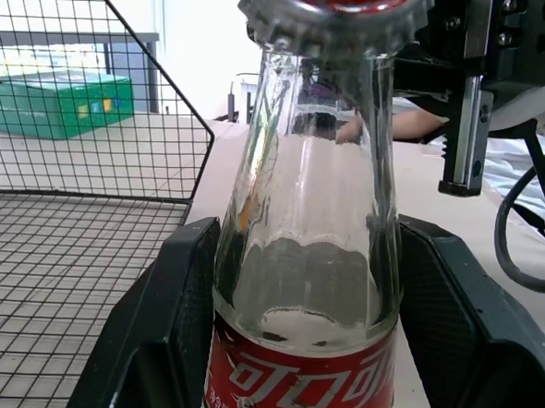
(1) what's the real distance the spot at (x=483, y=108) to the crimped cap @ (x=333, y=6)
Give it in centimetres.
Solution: Around 9.4 centimetres.
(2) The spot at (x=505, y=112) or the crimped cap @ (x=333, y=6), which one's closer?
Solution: The crimped cap @ (x=333, y=6).
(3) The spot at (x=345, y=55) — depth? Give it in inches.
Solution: Around 2.6 inches.
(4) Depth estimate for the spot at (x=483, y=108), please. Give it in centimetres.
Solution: Around 12.9 centimetres.
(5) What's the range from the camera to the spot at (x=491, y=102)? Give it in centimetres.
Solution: Around 13.0 centimetres.
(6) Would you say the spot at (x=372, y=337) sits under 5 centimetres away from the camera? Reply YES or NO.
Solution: NO.
